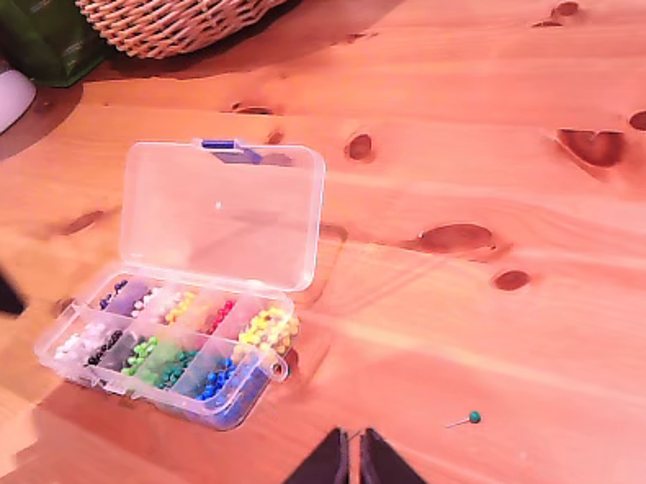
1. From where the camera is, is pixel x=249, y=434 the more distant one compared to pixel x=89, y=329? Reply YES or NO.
NO.
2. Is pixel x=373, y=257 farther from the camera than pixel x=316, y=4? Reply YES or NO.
NO.
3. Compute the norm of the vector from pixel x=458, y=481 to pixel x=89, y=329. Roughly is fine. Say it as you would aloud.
Eight inches.
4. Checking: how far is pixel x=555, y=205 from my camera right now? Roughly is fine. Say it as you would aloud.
Thirteen inches.
